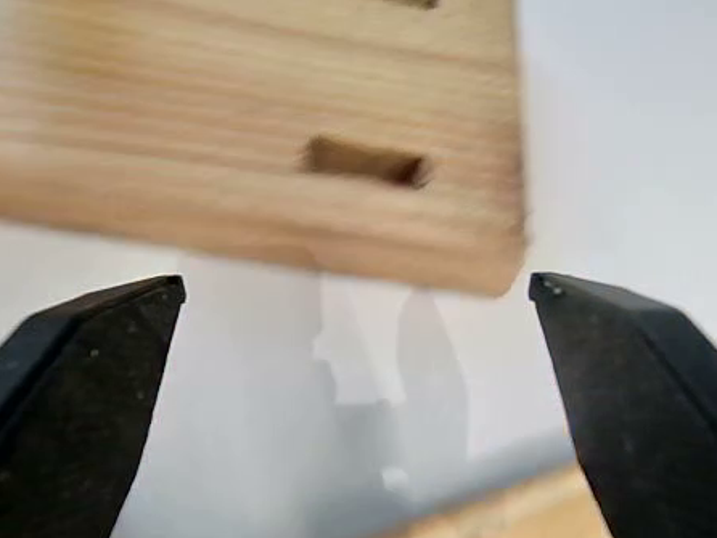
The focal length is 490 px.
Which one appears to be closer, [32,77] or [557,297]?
[557,297]

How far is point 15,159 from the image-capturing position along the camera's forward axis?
0.411 ft

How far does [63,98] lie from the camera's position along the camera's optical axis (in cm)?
13.6

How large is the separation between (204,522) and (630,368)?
95 mm

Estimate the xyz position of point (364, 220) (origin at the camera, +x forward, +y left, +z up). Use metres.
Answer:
(0.128, -0.001, 0.013)

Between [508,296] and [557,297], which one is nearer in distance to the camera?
[557,297]

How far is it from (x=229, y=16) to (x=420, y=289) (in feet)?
0.353

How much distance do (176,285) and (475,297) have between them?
0.284 ft

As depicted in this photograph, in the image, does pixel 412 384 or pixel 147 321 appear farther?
pixel 412 384

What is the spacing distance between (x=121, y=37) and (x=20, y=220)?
0.062 metres

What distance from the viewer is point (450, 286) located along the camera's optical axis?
0.144 m

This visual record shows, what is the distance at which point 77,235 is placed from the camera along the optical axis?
142mm

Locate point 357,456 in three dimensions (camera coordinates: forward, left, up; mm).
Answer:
(122, 0, -46)

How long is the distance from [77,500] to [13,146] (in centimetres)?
10.0

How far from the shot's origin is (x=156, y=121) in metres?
0.135

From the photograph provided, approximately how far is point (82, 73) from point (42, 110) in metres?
0.016

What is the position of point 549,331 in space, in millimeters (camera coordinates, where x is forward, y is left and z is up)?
(93, -37, -12)

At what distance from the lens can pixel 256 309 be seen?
0.138 metres

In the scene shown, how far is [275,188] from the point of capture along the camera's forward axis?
0.425 feet

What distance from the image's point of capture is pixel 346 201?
13.0cm

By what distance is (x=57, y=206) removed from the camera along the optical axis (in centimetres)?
13.2
